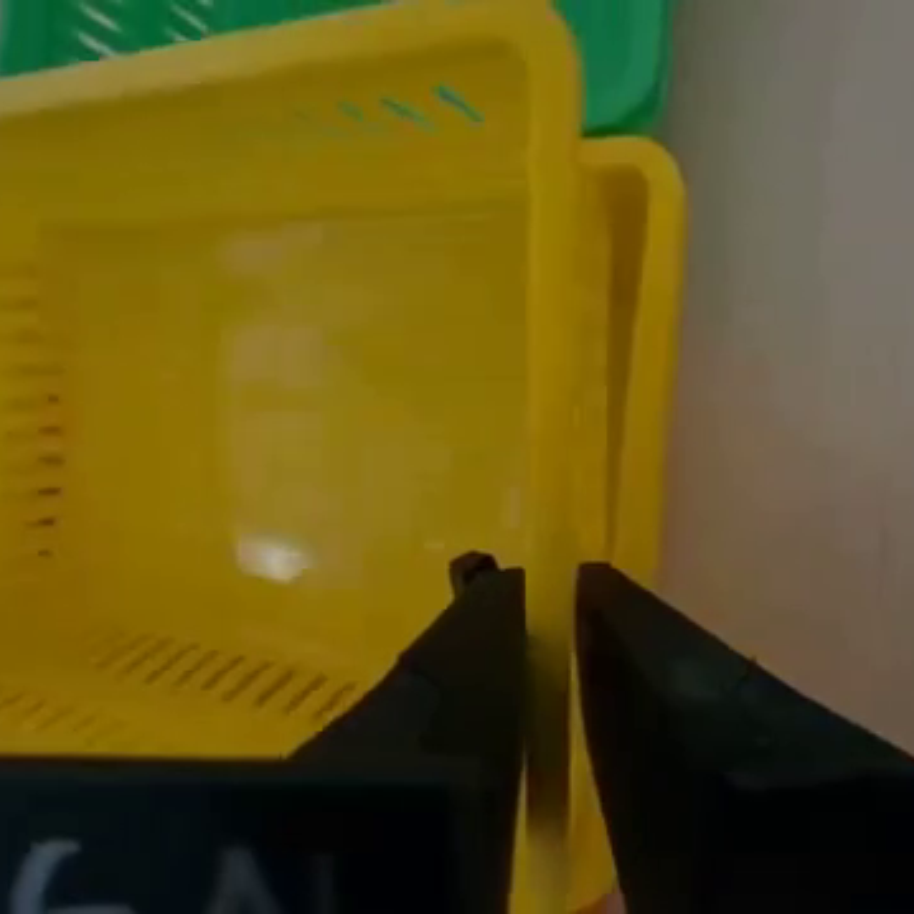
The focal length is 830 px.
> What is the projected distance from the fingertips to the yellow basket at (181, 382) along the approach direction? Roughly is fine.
about 0.08 m
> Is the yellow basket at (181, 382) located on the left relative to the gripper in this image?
yes
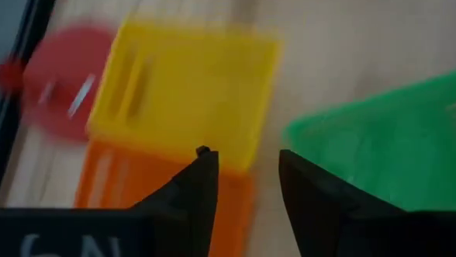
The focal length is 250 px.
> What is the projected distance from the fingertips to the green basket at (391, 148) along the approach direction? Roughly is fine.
about 0.11 m
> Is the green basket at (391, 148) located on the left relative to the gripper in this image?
no
